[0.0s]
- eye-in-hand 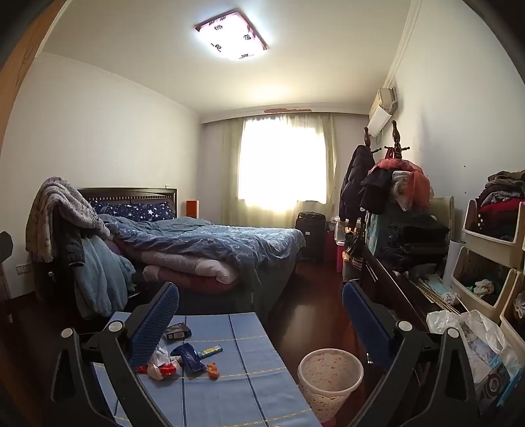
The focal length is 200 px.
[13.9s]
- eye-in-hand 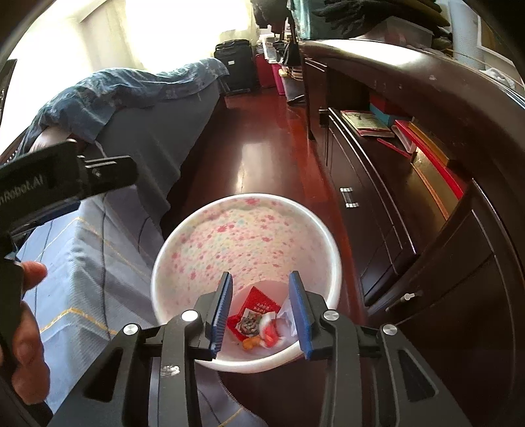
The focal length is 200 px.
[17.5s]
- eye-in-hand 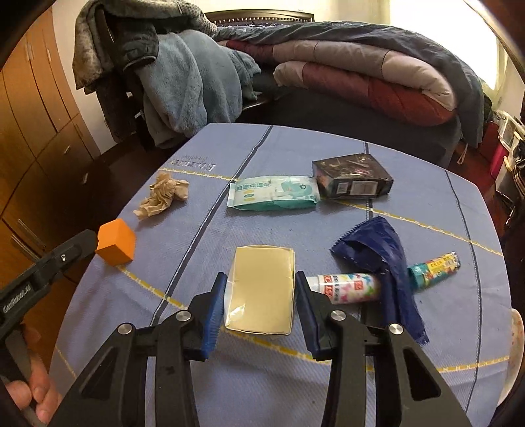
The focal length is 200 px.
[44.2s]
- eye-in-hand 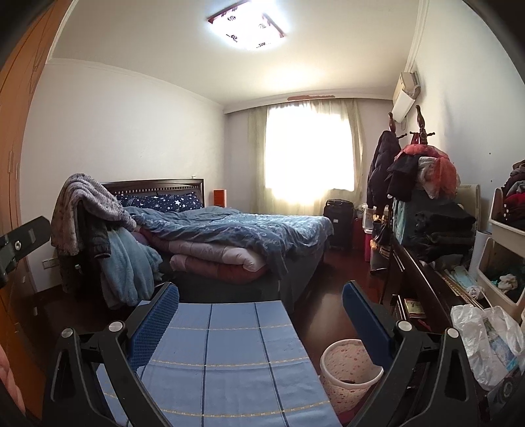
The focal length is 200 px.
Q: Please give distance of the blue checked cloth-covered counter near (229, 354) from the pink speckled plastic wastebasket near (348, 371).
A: ~0.50 m
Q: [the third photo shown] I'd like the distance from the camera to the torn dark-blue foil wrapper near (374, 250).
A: 0.13 m or so.
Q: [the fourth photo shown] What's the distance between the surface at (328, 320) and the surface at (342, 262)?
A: About 1.25 m apart.
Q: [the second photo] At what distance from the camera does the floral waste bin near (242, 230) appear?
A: Roughly 0.32 m.
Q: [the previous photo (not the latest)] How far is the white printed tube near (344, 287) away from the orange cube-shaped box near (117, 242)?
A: About 0.21 m apart.
